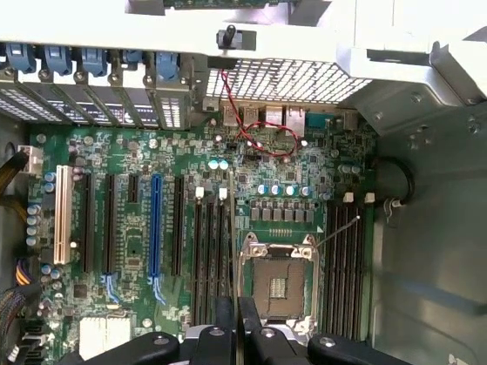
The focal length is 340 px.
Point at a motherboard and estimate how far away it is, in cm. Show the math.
Position in the image: (141, 215)
Edge pixels: (29, 248), (329, 228)
Size in pixels = √((329 - 29)² + (248 - 228)²) = 301 px
Real size ≈ 27.9 cm
Distance = focal length · real size / size in pixels = 340 · 27.9 / 301 = 31.5 cm
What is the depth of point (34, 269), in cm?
29.8
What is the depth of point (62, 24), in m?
0.160
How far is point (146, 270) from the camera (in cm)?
31.7
